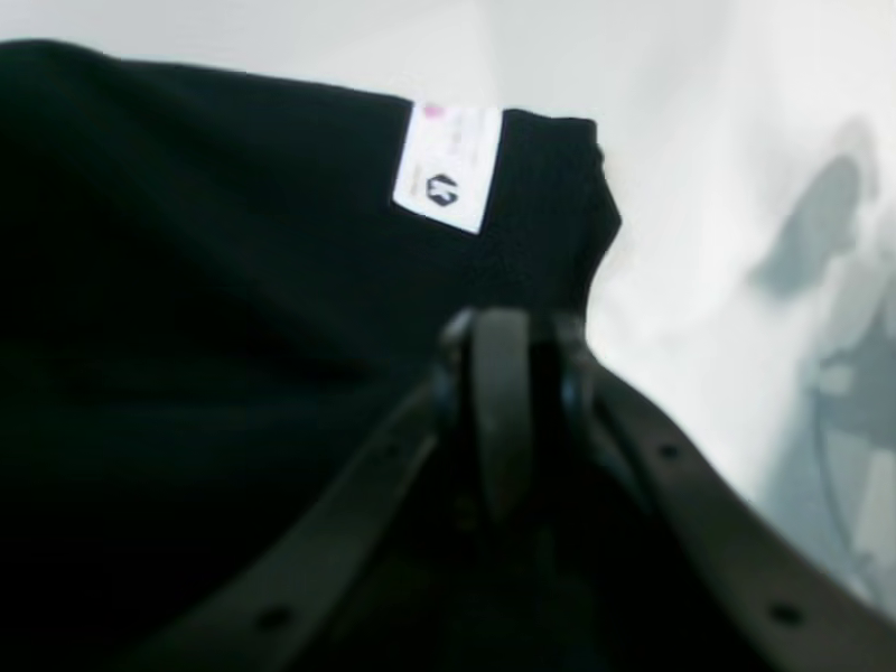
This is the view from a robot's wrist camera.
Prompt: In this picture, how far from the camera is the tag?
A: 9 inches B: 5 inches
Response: A

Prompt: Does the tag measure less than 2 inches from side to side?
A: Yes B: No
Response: A

